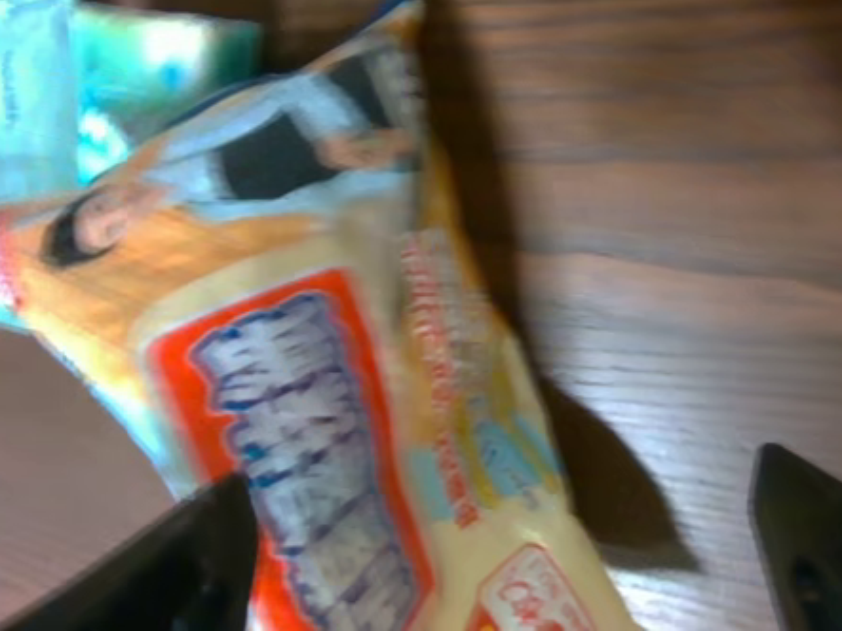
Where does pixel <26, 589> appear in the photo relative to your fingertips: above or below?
Below
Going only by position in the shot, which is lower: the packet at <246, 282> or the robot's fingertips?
The robot's fingertips
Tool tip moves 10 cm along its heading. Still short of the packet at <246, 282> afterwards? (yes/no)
No
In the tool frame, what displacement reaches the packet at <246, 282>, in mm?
Left: 48 mm, up: 20 mm, forward: 41 mm
